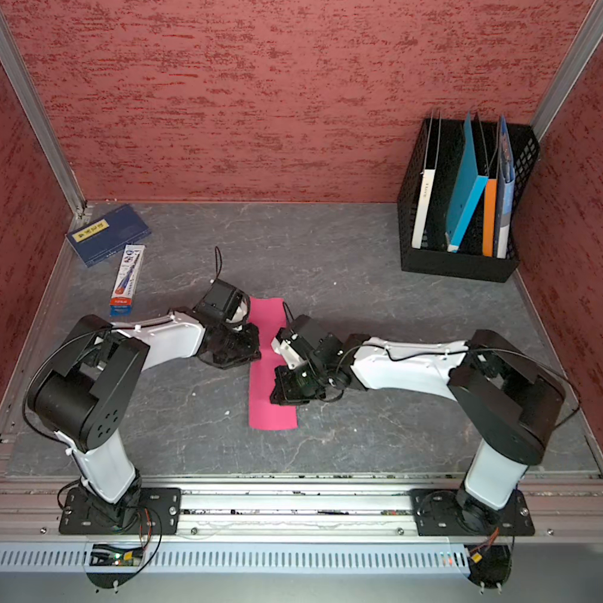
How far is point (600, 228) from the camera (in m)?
0.871
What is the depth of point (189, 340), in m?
0.662
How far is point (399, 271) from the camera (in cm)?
109.3
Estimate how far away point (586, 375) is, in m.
0.910
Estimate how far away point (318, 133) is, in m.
1.077
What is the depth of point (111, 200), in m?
1.266
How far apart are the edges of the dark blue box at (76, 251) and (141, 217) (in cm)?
19.1
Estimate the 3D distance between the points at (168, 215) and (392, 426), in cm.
77.0
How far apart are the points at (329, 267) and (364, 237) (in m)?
0.139
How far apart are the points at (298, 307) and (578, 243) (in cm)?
62.3
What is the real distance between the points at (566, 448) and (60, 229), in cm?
127.4
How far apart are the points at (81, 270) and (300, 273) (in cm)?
54.9
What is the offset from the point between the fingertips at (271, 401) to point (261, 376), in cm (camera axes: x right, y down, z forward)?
-2.1, -4.6, 1.6
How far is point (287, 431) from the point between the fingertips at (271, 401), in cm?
6.3
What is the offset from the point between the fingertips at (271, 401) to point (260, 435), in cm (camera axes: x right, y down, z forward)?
-2.2, 5.6, -3.0
